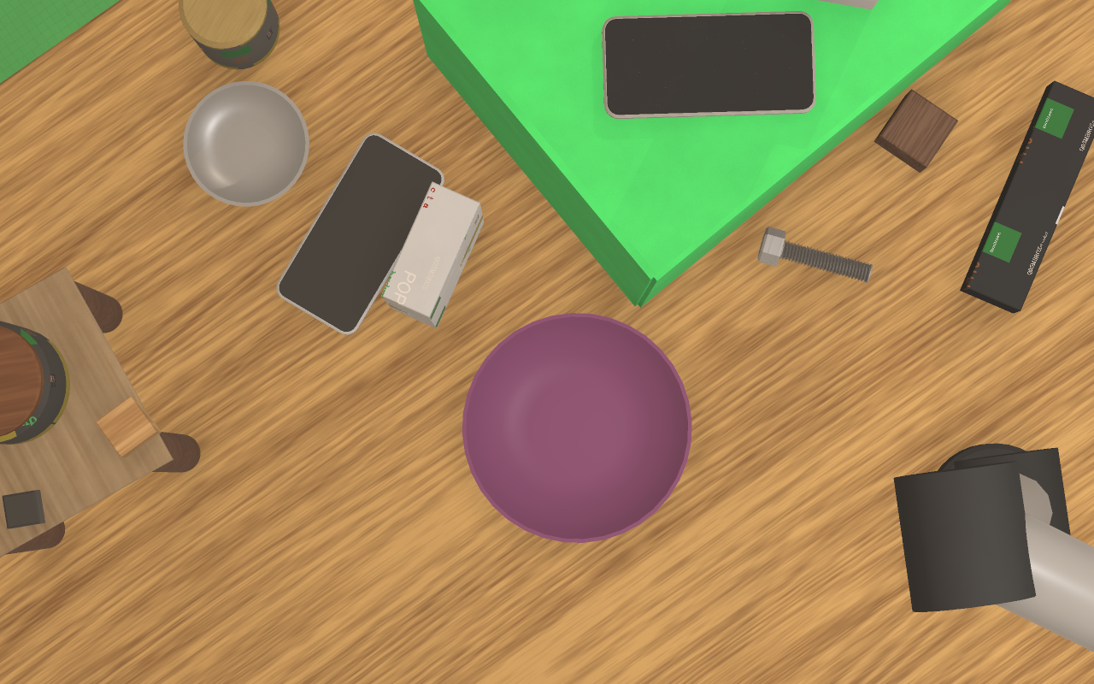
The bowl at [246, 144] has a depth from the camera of 2.31 meters.
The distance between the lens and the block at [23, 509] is 2.05 meters.
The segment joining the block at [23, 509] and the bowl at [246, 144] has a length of 0.40 meters.
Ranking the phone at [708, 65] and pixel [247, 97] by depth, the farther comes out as pixel [247, 97].
